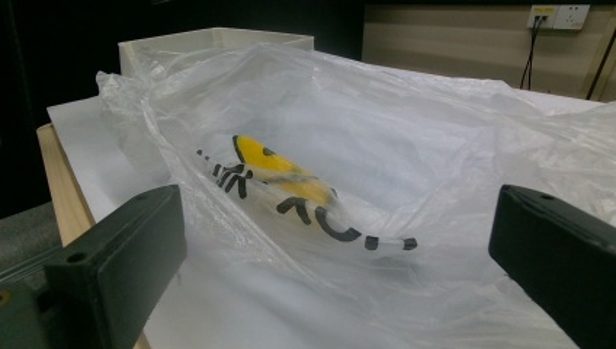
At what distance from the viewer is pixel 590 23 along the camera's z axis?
43.78 inches

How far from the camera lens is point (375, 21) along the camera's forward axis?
5.506 feet

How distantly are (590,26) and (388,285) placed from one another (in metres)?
1.467

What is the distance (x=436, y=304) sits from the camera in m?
0.162

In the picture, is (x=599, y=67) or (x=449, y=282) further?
(x=599, y=67)

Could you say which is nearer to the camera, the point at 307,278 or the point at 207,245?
the point at 307,278

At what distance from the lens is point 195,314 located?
167mm

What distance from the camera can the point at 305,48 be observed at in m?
0.436

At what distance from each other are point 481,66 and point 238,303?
5.228 ft

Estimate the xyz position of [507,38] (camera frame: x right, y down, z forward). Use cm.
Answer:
(82.8, -56.1, 129.6)

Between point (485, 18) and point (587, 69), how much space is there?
1.386ft

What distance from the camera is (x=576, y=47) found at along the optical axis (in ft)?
3.822

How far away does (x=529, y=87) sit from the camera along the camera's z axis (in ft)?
4.340

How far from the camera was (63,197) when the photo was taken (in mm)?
295

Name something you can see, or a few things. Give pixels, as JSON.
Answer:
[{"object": "bag", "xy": [349, 167]}]

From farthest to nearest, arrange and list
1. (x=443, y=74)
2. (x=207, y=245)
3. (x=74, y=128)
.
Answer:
1. (x=443, y=74)
2. (x=74, y=128)
3. (x=207, y=245)

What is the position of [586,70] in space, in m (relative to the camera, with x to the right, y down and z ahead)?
(1.046, -0.389, 1.178)

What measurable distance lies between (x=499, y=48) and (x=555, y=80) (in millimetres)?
252
